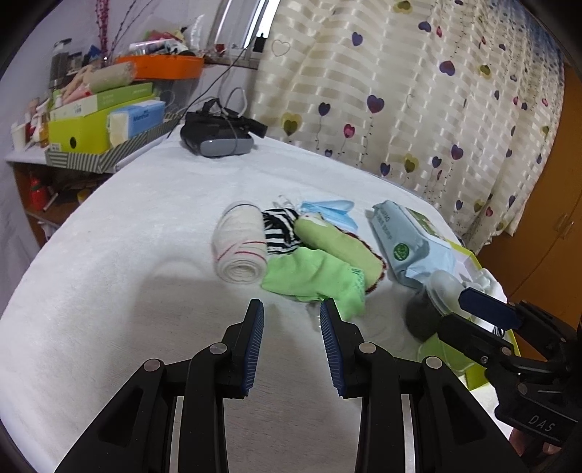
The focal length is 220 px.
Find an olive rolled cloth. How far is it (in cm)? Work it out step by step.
Position in the image: (342, 251)
Opposite edges: (301, 216), (379, 278)
Apparent size = sqrt((379 - 301)^2 + (278 - 216)^2) = 100 px
Physical size: about 10.7 cm
Distance from the camera = focal length * physical size / apparent size = 220 * 10.7 / 100 = 23.5 cm
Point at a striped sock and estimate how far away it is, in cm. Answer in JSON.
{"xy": [280, 233], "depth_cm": 24.8}
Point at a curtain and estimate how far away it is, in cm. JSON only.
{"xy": [418, 91], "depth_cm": 51.0}
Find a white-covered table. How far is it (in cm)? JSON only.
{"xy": [146, 226], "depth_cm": 21.4}
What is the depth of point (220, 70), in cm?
56.3
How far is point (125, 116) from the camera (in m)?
0.28
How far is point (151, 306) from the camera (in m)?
0.16
